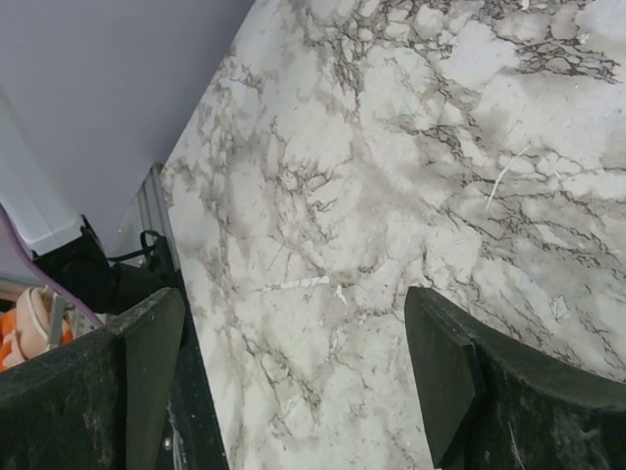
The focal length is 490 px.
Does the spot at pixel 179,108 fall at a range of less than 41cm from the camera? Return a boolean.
False
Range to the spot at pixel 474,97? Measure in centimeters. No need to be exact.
31
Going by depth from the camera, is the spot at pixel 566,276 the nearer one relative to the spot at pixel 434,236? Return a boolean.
True
